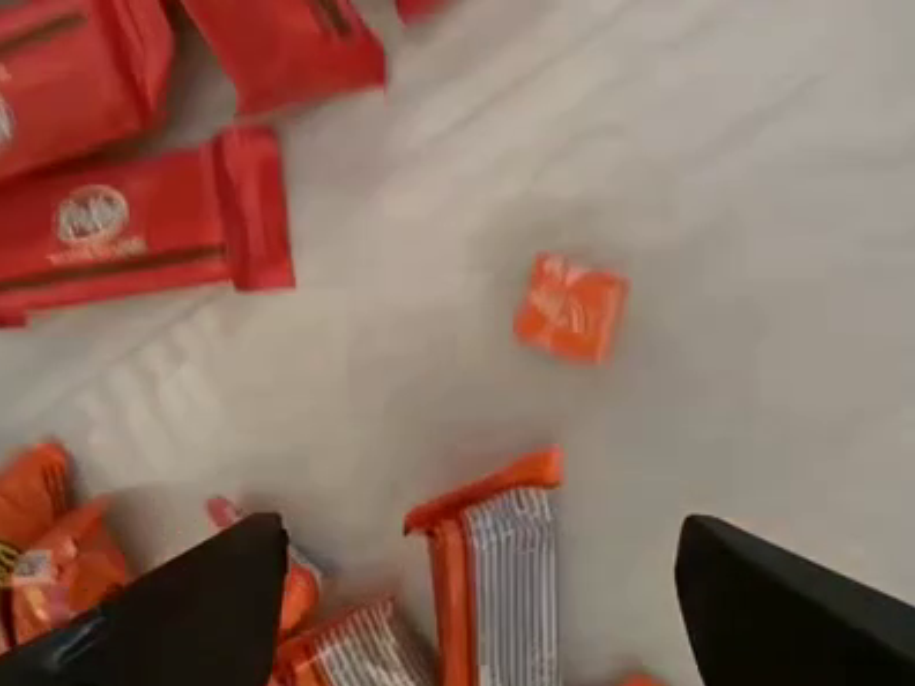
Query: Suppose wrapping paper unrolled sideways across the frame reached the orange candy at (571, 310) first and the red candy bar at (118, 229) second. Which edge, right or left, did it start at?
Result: right
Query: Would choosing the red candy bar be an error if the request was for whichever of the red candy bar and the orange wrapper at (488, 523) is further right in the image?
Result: yes
